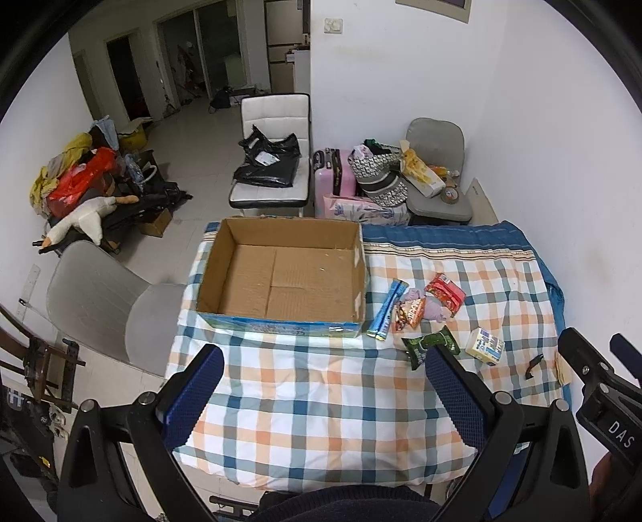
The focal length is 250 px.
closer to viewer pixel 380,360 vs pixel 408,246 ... Pixel 380,360
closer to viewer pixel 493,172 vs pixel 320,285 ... Pixel 320,285
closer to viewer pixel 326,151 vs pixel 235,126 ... Pixel 326,151
